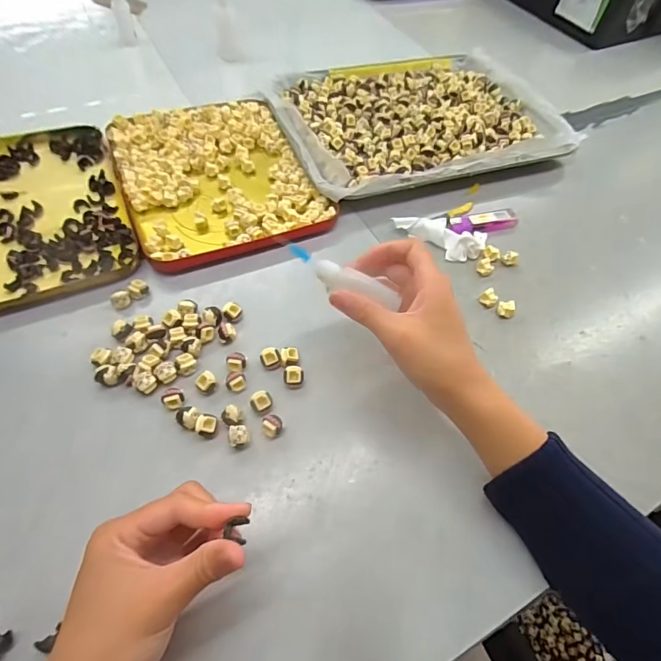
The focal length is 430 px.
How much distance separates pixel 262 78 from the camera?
67.1cm

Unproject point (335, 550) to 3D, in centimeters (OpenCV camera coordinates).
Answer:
(0.3, 14.9, 28.9)

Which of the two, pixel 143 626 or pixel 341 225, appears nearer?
pixel 143 626

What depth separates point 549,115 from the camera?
1.879 feet

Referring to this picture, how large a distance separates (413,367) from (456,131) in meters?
0.389

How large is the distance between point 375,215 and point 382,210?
11 millimetres

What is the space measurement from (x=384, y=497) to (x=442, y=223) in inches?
10.98

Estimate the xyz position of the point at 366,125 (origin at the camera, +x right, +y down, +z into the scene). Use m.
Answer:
(0.044, -0.253, 0.528)

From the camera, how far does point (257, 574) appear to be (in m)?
0.273

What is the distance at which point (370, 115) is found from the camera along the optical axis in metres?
0.540

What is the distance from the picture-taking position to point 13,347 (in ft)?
1.144

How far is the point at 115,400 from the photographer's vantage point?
1.096 feet

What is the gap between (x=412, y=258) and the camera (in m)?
0.309

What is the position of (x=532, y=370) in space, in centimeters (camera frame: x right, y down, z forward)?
(17.8, 3.5, 37.8)

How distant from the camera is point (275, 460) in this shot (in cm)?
31.5

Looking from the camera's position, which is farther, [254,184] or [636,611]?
[254,184]

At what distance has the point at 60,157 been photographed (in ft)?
1.584

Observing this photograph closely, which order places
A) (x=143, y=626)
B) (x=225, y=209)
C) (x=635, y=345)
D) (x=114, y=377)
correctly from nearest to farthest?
(x=143, y=626), (x=114, y=377), (x=635, y=345), (x=225, y=209)

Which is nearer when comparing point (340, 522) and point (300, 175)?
point (340, 522)

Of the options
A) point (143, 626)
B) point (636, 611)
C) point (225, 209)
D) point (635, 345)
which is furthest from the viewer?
point (225, 209)

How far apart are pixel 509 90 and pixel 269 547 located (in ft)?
2.121

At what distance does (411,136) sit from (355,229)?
159 millimetres

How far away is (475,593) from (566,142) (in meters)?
0.511
